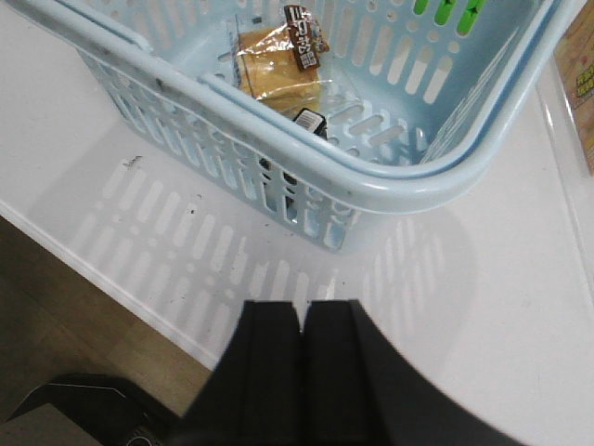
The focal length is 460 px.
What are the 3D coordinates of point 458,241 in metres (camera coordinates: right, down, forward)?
(0.141, 0.025, 0.396)

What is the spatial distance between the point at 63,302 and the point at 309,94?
97.2 centimetres

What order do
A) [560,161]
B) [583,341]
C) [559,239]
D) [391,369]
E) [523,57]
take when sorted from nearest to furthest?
[391,369], [523,57], [583,341], [559,239], [560,161]

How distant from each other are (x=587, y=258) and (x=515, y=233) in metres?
0.06

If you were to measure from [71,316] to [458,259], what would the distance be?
1.00 metres

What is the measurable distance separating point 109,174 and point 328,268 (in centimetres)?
21.0

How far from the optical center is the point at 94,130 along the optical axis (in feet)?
1.40

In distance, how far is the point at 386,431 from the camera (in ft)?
0.22

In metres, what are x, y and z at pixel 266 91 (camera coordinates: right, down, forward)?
(-0.023, -0.103, 0.391)

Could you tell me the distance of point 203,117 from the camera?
9.09 inches

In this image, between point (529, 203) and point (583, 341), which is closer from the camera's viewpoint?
point (583, 341)

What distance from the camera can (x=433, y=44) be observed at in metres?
0.37

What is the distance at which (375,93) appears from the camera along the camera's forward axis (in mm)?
444

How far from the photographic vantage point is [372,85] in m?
0.44

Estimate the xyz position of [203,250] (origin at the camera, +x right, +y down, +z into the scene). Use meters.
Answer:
(-0.076, 0.032, 0.382)

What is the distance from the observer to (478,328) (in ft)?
1.20

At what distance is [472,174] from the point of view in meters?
0.21

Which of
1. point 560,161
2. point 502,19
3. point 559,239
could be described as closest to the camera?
point 502,19

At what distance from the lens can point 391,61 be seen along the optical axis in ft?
1.35

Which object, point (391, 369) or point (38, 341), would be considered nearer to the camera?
point (391, 369)

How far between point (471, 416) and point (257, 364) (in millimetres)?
38

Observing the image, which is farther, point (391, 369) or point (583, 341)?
point (583, 341)

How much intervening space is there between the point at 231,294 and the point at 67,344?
88.9 centimetres
